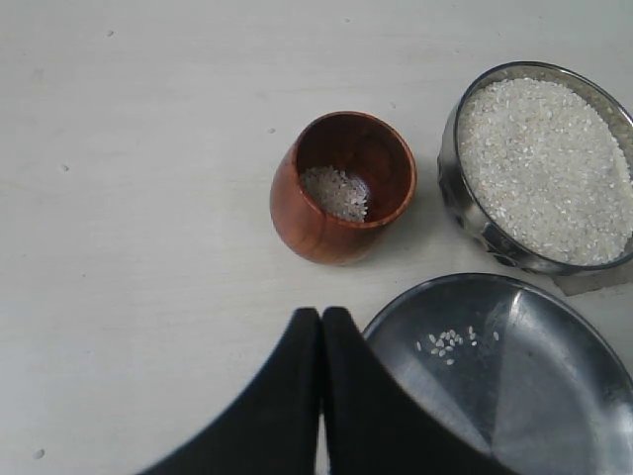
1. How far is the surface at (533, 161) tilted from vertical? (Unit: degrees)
84 degrees
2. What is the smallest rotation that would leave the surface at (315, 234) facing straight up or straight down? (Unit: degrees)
84 degrees
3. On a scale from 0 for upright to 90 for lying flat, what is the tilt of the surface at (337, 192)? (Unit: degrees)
83 degrees
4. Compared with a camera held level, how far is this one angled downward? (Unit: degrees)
67 degrees
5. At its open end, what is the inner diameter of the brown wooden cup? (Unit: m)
0.06m
